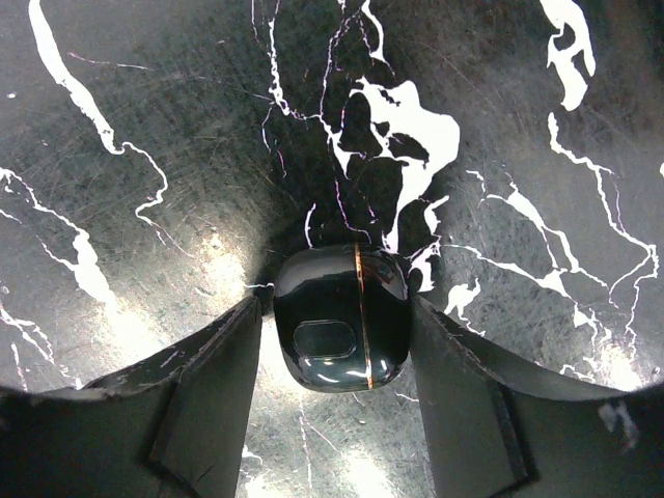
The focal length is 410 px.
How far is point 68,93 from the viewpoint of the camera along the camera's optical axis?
0.129 m

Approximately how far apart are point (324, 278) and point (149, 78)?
8.4 cm

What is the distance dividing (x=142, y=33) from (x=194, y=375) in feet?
0.346

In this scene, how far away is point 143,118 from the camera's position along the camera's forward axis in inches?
5.18

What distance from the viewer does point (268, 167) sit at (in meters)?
0.137

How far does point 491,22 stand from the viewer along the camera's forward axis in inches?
4.81

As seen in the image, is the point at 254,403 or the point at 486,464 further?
the point at 254,403

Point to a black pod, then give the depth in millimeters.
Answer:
(341, 331), 128 millimeters

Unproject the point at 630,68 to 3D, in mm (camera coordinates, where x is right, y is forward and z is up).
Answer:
(93, 126, 58)

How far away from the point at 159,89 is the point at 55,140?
0.040 metres

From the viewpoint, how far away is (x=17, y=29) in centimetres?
12.3

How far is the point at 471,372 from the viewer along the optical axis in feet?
0.259

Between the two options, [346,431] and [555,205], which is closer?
[555,205]

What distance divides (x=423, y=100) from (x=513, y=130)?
0.031 m

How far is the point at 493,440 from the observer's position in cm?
6.6

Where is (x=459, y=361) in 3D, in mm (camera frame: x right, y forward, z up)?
(26, 86, -23)

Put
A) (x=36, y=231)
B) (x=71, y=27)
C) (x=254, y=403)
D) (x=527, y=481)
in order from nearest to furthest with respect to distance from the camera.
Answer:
1. (x=527, y=481)
2. (x=71, y=27)
3. (x=36, y=231)
4. (x=254, y=403)

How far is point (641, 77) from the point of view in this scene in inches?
5.00
